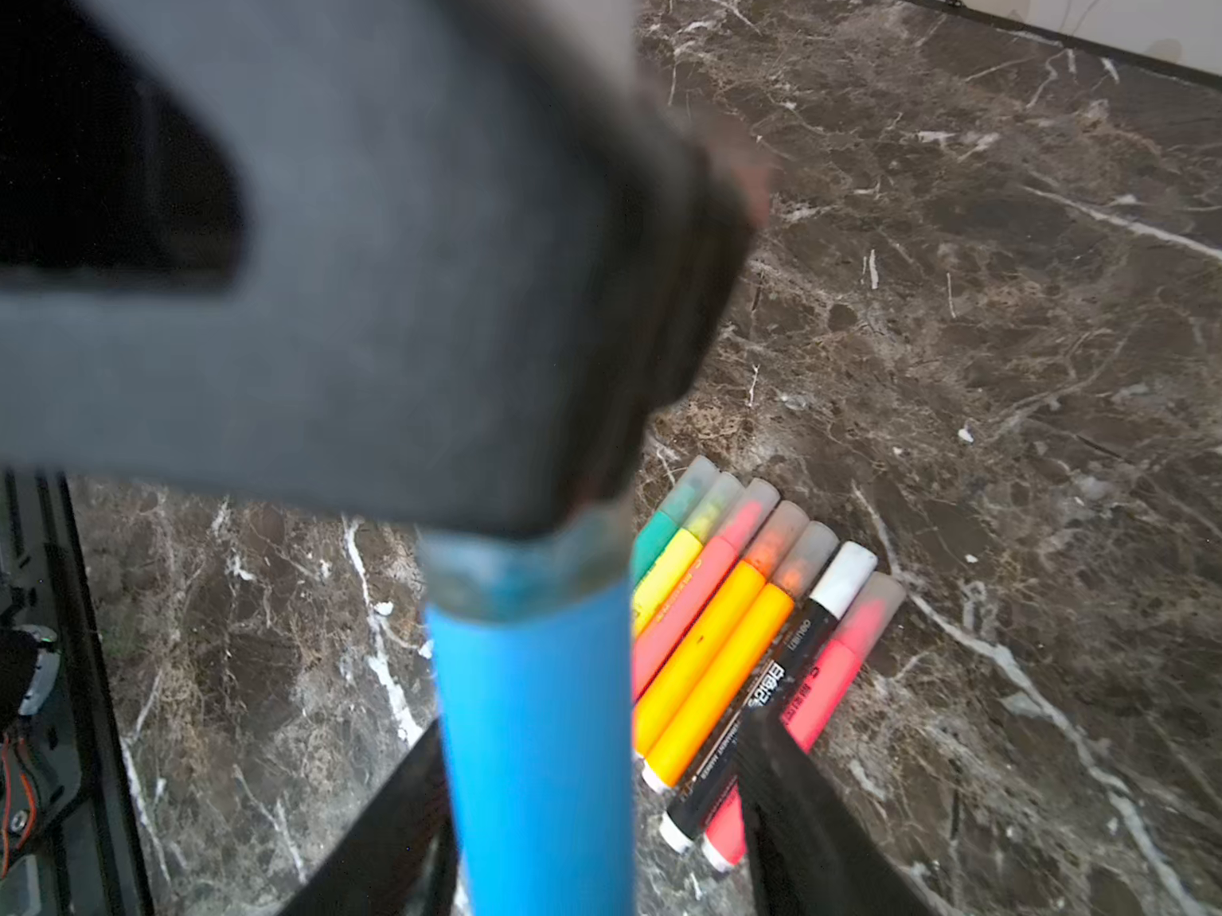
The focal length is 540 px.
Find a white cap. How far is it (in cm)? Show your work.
Pixel: (850, 569)
Endpoints: (824, 607), (864, 548)
Size in pixels = sqrt((864 - 824)^2 + (607 - 548)^2) = 71 px
Physical size: about 3.1 cm
Distance from the camera = focal length * physical size / size in pixels = 540 * 3.1 / 71 = 23.6 cm
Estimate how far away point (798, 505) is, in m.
0.273
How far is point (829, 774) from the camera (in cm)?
22.7
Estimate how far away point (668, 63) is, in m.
0.433
